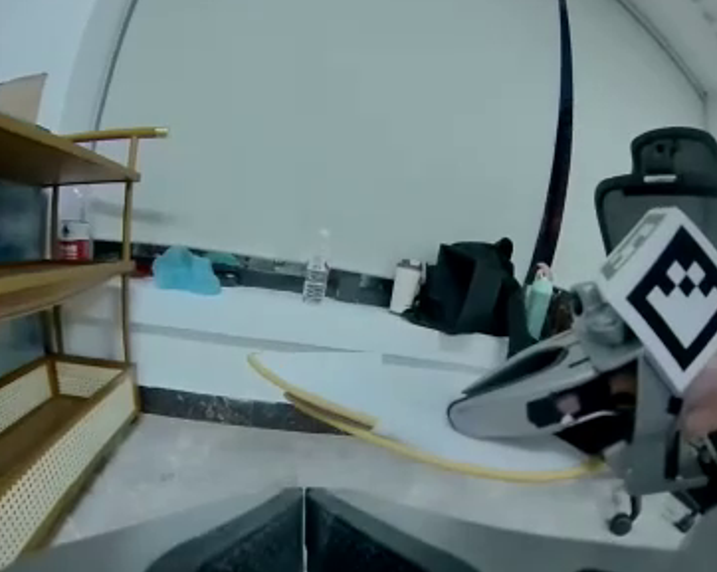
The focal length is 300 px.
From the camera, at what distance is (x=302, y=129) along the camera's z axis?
924 millimetres

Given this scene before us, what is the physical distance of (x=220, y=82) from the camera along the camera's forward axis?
83.1 centimetres

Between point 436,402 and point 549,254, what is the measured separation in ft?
4.365

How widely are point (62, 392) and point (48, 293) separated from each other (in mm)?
560

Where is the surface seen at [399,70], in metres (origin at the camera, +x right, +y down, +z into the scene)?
(0.167, -0.768, 0.990)

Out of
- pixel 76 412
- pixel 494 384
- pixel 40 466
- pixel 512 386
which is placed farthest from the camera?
pixel 76 412

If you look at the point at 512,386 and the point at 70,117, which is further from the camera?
the point at 70,117

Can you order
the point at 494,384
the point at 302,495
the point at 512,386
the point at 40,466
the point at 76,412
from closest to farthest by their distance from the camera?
the point at 302,495
the point at 512,386
the point at 494,384
the point at 40,466
the point at 76,412

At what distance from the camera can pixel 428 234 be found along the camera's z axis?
109.4cm

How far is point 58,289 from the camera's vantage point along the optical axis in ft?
1.136

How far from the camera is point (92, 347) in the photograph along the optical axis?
64.8cm

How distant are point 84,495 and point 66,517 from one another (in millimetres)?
69

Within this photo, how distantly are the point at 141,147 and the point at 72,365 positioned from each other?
720mm

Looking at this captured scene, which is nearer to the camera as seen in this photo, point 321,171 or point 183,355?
point 183,355

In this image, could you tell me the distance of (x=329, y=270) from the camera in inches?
40.55

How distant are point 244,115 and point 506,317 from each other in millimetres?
1065

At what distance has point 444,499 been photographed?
0.686m

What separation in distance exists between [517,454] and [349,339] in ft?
2.272

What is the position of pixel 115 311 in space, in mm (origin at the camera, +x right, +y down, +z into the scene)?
(-671, 50, 662)

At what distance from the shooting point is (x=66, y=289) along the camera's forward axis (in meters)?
0.369

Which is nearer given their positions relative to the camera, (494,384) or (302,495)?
(302,495)

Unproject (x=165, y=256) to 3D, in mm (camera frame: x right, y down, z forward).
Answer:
(-548, -103, 751)

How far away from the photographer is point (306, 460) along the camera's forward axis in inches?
28.70
